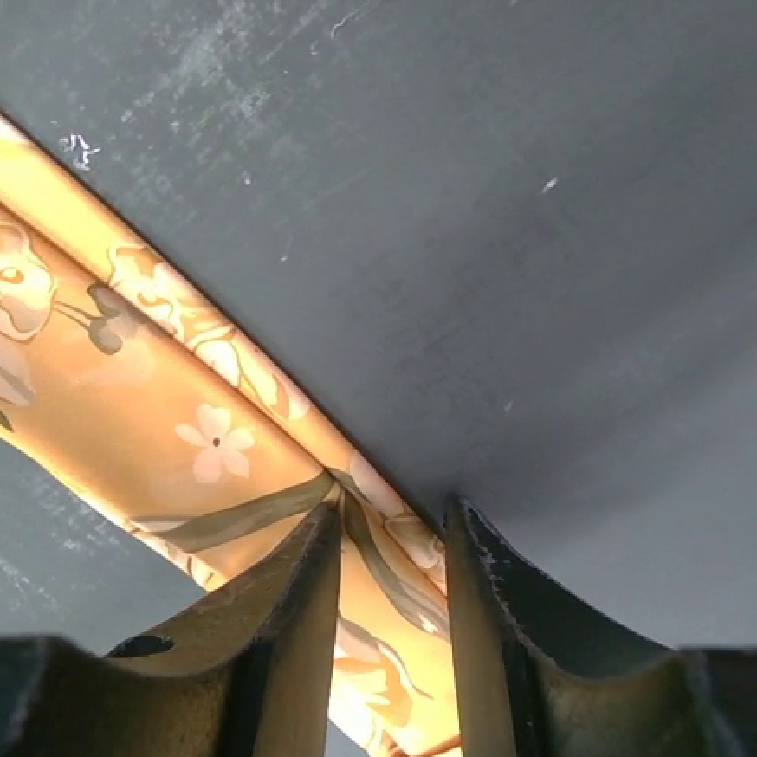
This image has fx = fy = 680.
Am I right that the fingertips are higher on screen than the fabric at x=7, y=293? No.
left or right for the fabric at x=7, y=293 Left.
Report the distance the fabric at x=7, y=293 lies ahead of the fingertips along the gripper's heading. Roughly 0.6 inches.
